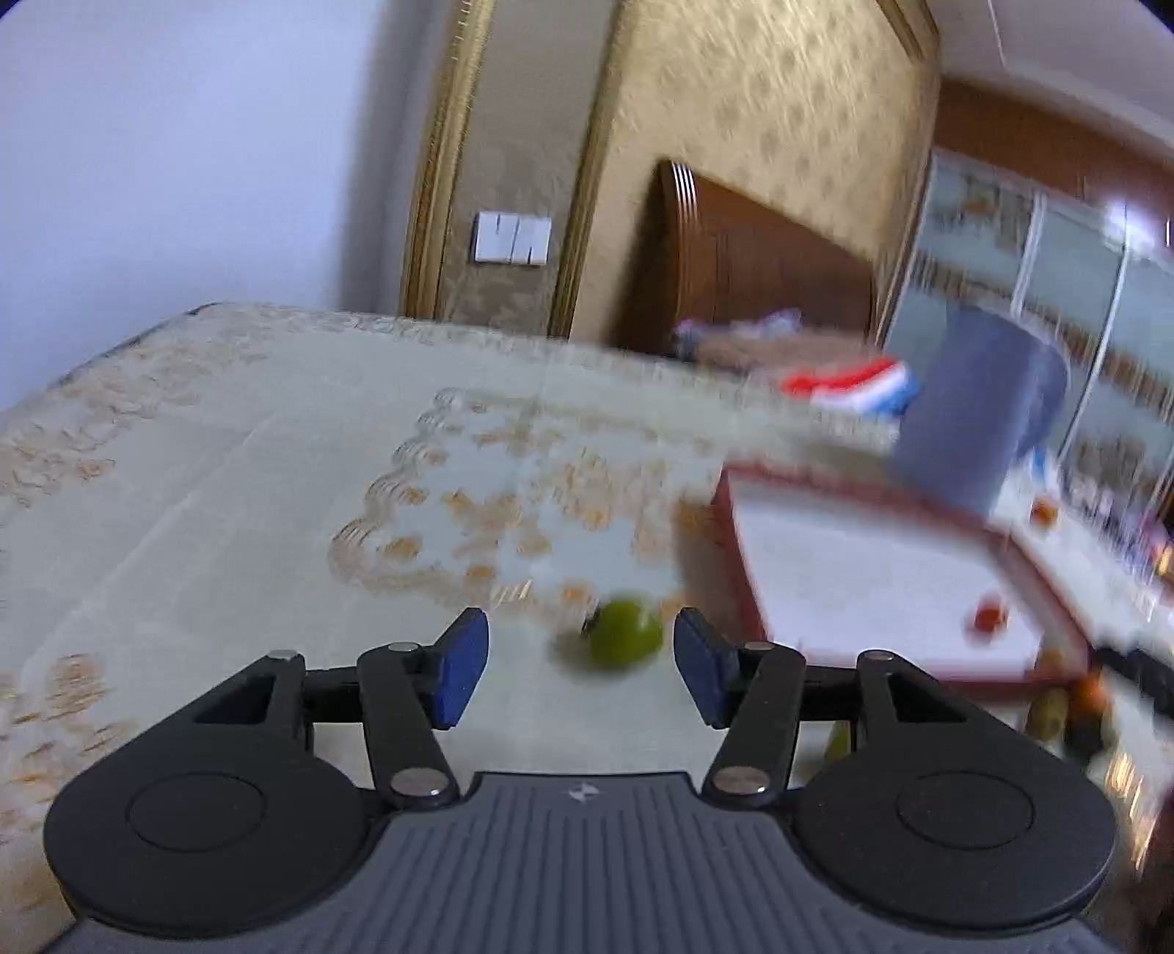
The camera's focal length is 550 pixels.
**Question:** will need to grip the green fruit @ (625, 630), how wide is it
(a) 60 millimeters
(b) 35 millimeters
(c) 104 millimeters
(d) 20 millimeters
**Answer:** b

